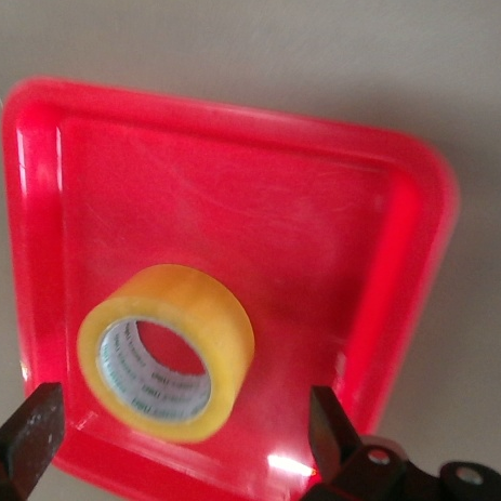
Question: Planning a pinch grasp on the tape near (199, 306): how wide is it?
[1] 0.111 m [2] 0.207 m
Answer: 1

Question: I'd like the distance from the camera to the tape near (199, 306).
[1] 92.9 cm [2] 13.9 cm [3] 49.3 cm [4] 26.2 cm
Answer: 4

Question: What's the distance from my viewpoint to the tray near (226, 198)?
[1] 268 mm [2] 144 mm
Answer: 1

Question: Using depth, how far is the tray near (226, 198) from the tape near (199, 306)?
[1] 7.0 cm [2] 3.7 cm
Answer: 1

